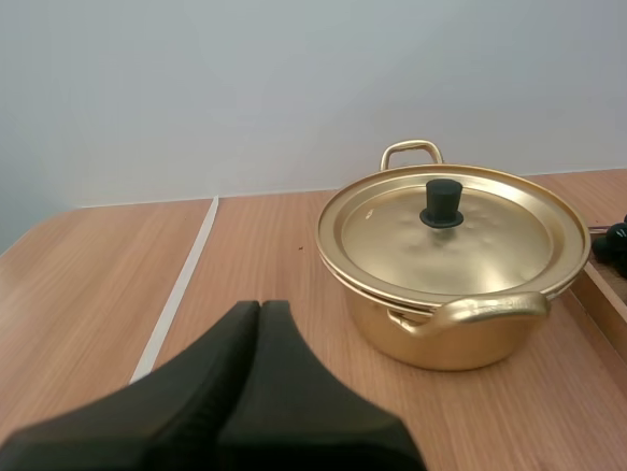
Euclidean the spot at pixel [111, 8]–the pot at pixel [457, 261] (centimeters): 39.3
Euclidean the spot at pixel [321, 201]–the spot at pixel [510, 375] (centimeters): 27.6
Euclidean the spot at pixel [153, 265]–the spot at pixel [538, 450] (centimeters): 33.9
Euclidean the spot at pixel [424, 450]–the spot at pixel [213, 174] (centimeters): 37.3
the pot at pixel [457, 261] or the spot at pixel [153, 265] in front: pot at pixel [457, 261]
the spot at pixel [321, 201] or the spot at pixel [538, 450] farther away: spot at pixel [321, 201]
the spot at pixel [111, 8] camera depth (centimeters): 39.3
